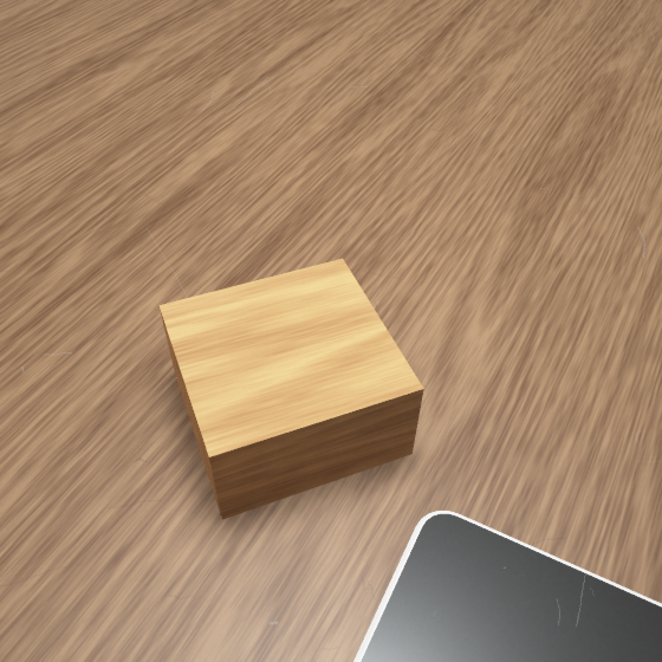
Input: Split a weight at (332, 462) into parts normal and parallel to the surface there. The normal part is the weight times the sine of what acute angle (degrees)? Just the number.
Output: 0
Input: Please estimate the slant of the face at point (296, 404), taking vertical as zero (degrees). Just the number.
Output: 90
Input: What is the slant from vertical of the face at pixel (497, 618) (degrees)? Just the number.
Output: 90
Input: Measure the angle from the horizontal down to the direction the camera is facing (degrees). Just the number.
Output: 47
